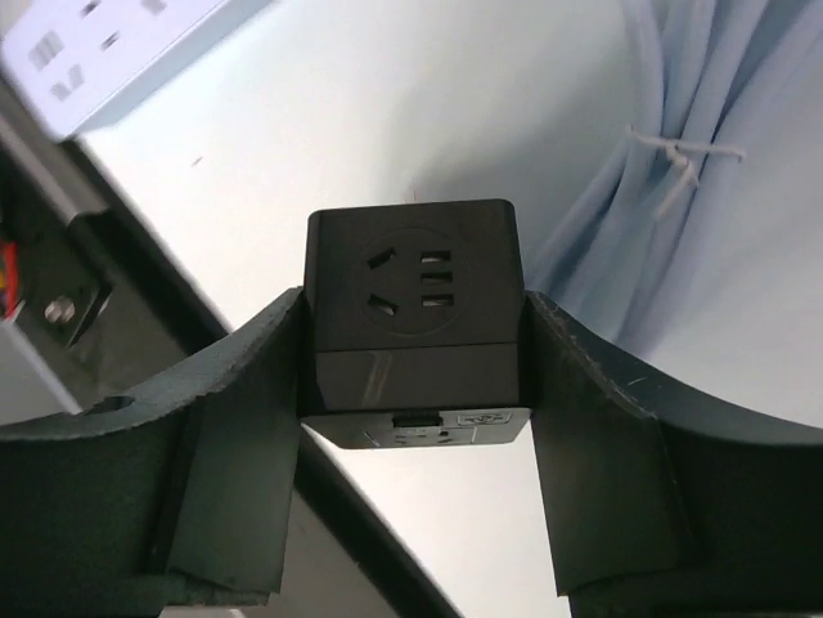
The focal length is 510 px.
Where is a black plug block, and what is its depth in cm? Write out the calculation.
Position in the image: (416, 295)
Endpoints: (310, 328), (520, 320)
Apparent span = sqrt((520 - 310)^2 + (328 - 320)^2) = 210 px
Physical span: about 5.6 cm
Depth = focal length * physical span / apparent span = 510 * 5.6 / 210 = 13.6 cm
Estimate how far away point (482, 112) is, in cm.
18.5
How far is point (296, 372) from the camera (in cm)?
13.3
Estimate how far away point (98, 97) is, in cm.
24.9
